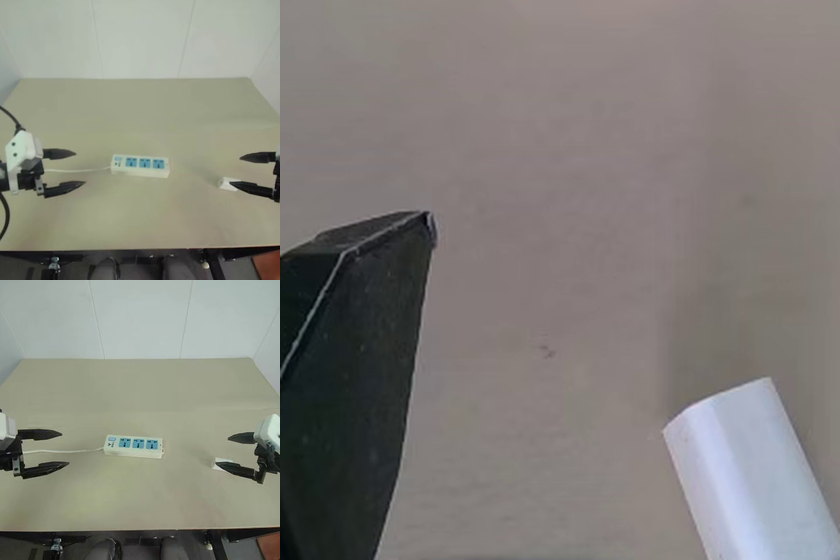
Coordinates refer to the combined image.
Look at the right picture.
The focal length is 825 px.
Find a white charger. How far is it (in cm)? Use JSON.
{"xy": [753, 498], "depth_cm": 17.1}
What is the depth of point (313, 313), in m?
0.069
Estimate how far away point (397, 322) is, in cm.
9.1
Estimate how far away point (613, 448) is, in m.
0.205
